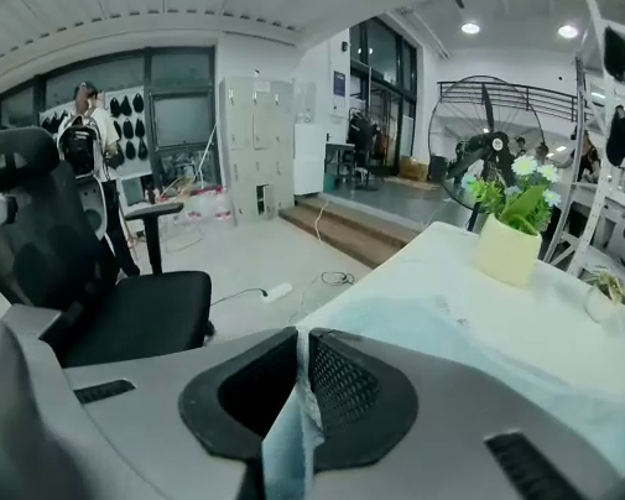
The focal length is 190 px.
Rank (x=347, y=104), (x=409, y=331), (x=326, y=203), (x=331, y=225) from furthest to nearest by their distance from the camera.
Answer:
1. (x=347, y=104)
2. (x=326, y=203)
3. (x=331, y=225)
4. (x=409, y=331)

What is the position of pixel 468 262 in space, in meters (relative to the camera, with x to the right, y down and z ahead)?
(0.253, 0.024, 0.256)

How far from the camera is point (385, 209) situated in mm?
2124

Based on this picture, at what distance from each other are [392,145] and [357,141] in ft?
6.946

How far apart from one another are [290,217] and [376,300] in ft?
7.471

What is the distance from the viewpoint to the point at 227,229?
214.8 centimetres

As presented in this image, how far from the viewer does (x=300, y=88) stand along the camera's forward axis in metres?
2.119

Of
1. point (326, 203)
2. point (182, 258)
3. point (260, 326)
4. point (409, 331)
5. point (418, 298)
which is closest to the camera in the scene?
point (409, 331)

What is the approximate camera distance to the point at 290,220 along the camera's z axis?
2396 millimetres

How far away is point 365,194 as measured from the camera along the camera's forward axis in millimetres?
2744

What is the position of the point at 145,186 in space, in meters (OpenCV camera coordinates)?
(-2.289, -0.846, 1.935)

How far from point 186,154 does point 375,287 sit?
9.677 ft

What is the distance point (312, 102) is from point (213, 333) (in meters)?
3.052

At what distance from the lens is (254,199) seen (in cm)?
232.0

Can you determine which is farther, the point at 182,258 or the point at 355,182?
the point at 355,182

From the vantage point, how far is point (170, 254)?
5.330 feet

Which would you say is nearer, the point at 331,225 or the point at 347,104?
the point at 331,225

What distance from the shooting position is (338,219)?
217.4cm

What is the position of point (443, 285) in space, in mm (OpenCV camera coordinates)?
(167, 47, 212)

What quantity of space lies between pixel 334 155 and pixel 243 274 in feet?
9.288

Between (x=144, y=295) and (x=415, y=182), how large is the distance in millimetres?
5251

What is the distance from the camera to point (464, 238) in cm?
33.9

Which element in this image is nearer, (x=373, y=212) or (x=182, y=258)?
(x=182, y=258)
